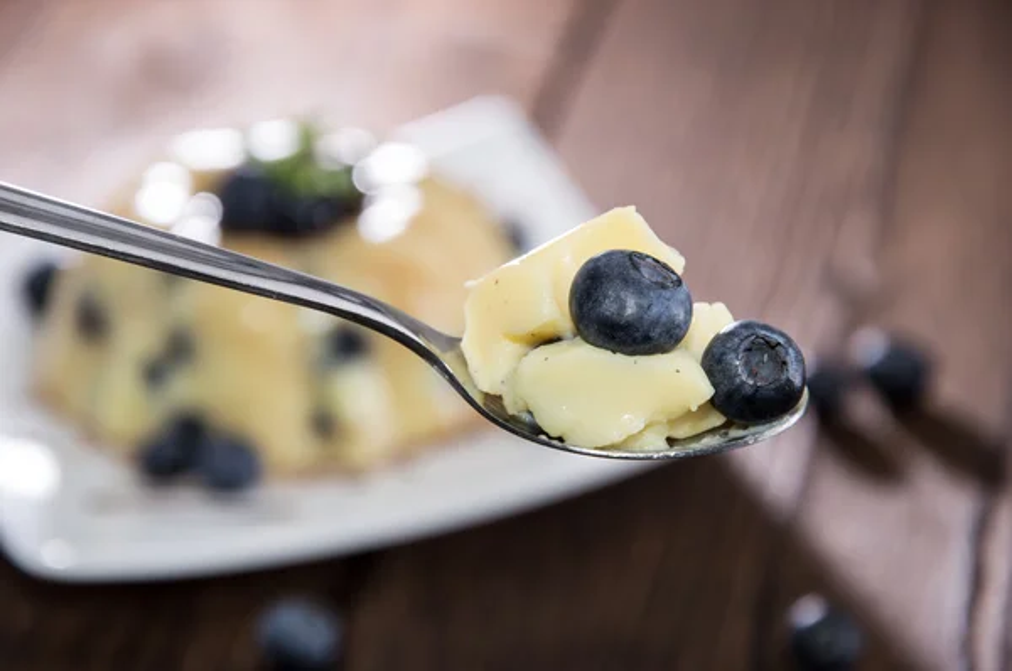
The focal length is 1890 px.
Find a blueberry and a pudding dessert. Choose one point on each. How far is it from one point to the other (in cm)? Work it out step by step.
Blueberry: at (629, 304), depth: about 22.5 cm
Pudding dessert: at (262, 348), depth: about 34.8 cm
Offset in the image plane: about 6.0 cm
Depth offset = 34.8 - 22.5 = 12.3 cm
Straight-line distance = sqrt(offset in the image plane^2 + depth offset^2) = sqrt(6.0^2 + 12.3^2) = 13.7 cm
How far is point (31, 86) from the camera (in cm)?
43.8
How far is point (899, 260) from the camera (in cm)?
39.5
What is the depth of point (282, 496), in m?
0.333
